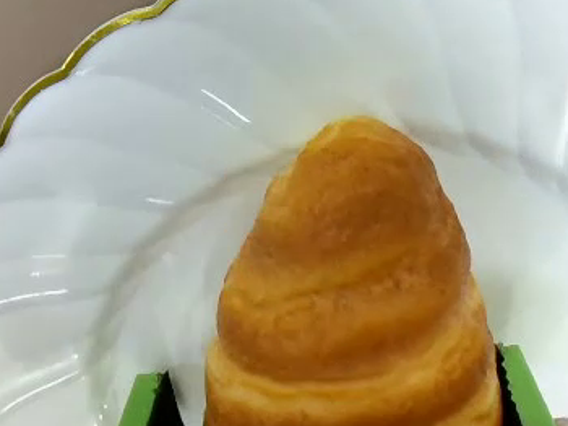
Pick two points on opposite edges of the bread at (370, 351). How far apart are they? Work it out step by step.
Real span: about 6.0 cm
Edges: (208, 351), (495, 351)
Apparent span = 495 - 208 = 287 px
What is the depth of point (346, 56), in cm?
10.3
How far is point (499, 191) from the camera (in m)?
0.12
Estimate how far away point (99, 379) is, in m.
0.14
